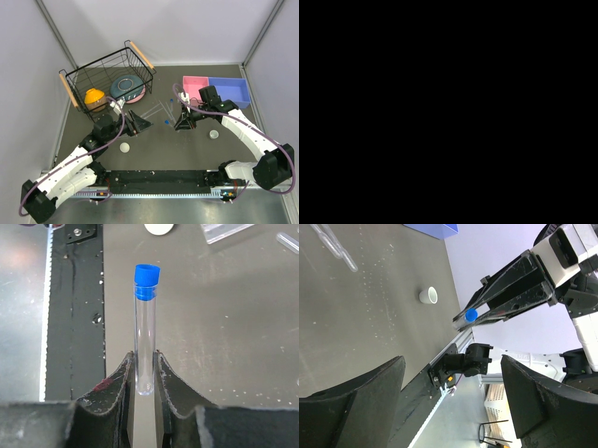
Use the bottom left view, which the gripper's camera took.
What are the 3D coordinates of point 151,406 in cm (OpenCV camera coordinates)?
(0.2, 9.9, 33.4)

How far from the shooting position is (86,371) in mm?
380

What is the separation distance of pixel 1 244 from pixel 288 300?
0.590m

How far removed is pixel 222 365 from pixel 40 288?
36.4 centimetres

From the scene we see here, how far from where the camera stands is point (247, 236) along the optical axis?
33.0 centimetres

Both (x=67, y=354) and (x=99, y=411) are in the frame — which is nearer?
(x=99, y=411)

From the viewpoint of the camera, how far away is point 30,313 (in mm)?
446

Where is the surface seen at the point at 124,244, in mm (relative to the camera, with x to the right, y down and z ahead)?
(-44, -162, 407)

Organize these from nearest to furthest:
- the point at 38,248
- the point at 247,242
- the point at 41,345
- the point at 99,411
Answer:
1. the point at 99,411
2. the point at 247,242
3. the point at 41,345
4. the point at 38,248

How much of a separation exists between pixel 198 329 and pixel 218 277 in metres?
0.081

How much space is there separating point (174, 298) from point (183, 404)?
291 millimetres

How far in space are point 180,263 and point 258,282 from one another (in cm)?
11.7

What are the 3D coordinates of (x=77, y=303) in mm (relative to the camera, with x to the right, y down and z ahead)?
(-127, -57, 413)

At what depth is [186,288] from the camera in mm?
349

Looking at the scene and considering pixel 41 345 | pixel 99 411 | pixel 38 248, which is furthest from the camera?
pixel 38 248

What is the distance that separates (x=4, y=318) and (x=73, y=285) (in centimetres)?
17.1

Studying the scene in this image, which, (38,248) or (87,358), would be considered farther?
(38,248)

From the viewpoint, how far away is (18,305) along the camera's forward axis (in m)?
0.464

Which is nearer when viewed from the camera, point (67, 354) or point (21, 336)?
point (67, 354)

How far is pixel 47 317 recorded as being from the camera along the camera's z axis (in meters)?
0.429

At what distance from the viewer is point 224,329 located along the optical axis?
317 mm

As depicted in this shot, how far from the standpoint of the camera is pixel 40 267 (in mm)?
464

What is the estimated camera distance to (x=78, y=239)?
0.436m
